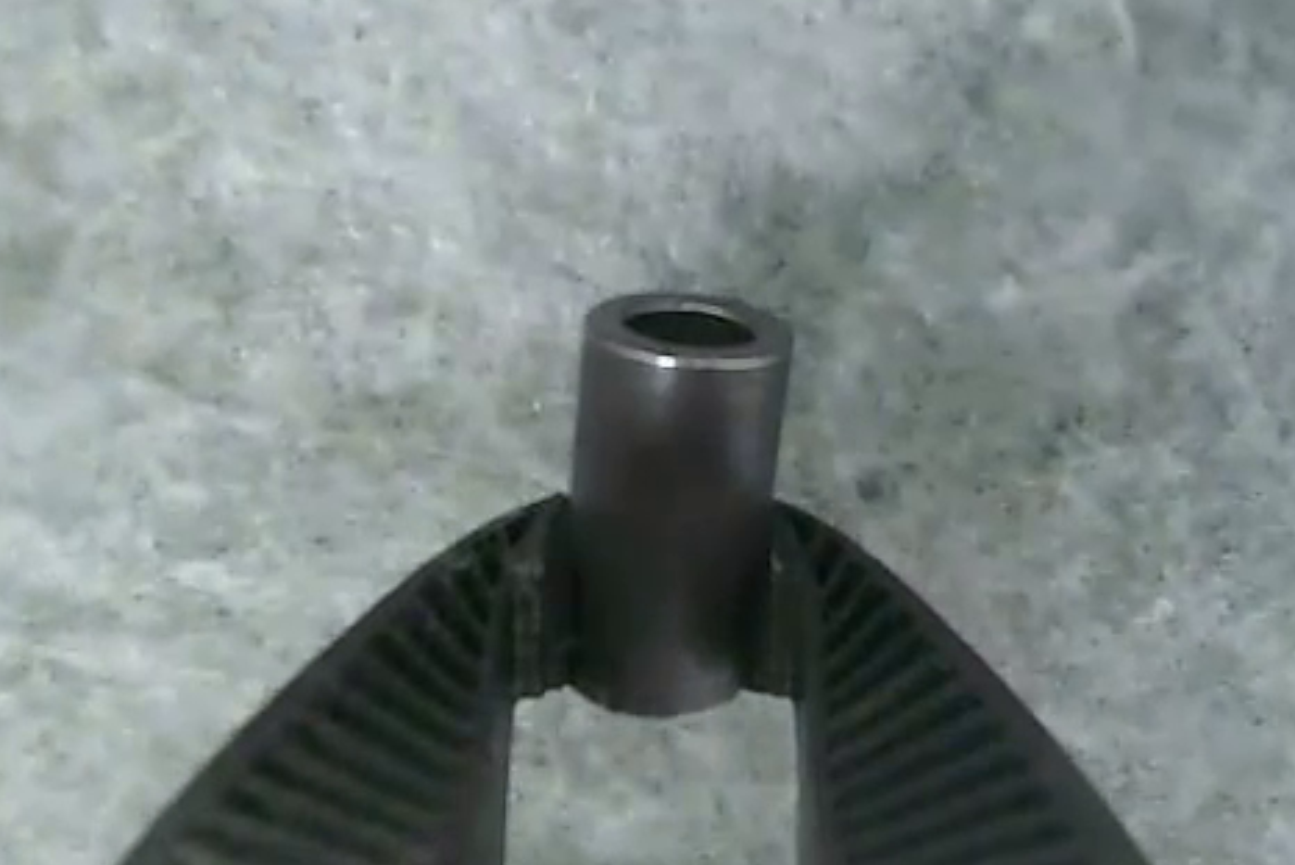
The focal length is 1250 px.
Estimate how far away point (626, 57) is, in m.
0.13
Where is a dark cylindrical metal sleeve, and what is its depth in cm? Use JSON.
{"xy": [682, 371], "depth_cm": 10.9}
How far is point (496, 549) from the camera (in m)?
0.12
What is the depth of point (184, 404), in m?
0.13
